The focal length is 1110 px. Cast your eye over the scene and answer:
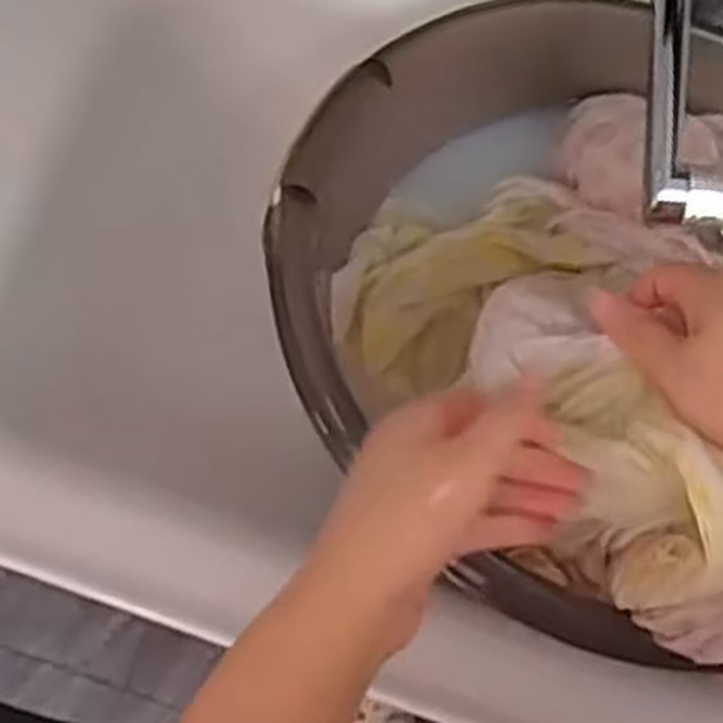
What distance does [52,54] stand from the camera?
709mm

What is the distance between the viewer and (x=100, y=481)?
61.6 centimetres

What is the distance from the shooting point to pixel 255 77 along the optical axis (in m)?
0.758

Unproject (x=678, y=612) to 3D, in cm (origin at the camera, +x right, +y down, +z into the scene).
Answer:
(12.7, 10.0, 44.4)

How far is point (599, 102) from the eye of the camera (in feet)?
2.128

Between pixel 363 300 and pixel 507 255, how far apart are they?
0.087m

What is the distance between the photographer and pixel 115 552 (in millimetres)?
585

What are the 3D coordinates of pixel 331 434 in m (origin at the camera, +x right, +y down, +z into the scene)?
(-0.013, 0.033, 0.509)

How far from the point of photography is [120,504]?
0.607m

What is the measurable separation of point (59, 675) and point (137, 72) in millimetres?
904

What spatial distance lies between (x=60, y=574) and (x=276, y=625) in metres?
0.237

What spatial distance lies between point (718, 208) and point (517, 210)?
19.2cm

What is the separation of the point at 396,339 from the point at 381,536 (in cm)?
25.2

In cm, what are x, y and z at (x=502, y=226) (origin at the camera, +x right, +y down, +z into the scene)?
(8.2, -7.9, 64.4)

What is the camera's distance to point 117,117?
29.15 inches

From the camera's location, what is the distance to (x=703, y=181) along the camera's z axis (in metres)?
0.466

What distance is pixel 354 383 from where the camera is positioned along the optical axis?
63.3 centimetres

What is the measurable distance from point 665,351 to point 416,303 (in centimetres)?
21.3
